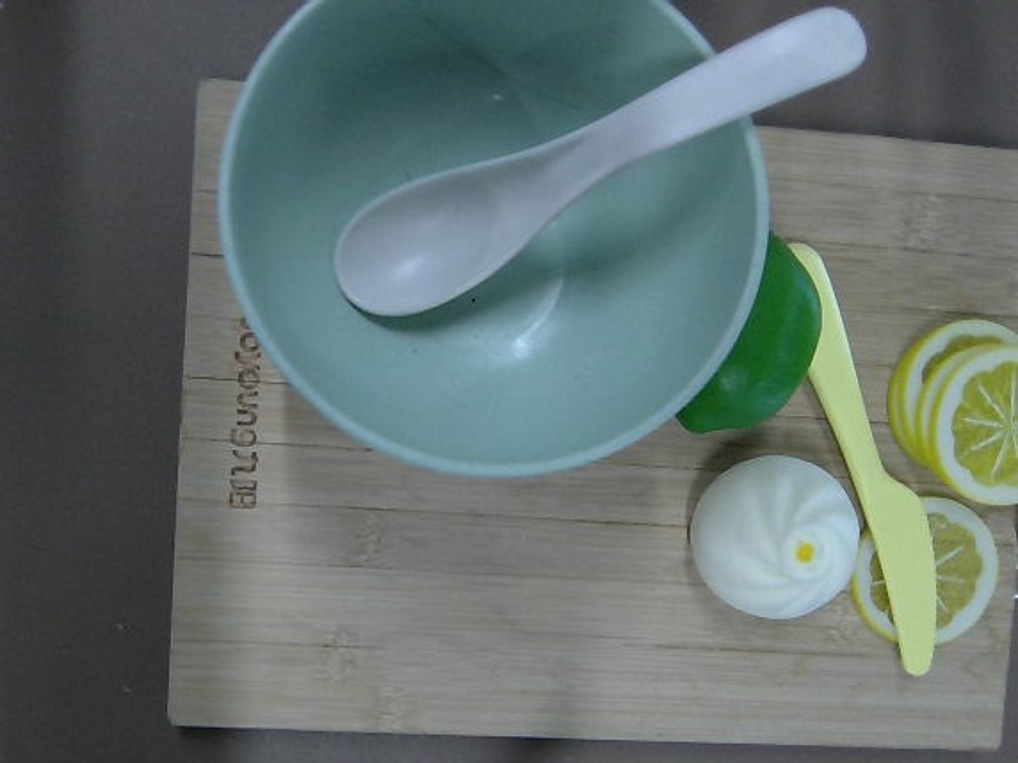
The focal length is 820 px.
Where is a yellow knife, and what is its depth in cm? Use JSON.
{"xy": [867, 482], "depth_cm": 31.4}
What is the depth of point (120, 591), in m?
0.317
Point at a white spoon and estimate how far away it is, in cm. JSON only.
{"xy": [573, 169], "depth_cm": 21.9}
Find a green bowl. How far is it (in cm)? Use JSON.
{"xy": [591, 356], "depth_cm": 24.2}
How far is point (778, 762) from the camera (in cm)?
33.4
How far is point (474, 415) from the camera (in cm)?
23.2
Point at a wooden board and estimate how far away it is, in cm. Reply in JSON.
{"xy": [415, 607], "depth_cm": 30.9}
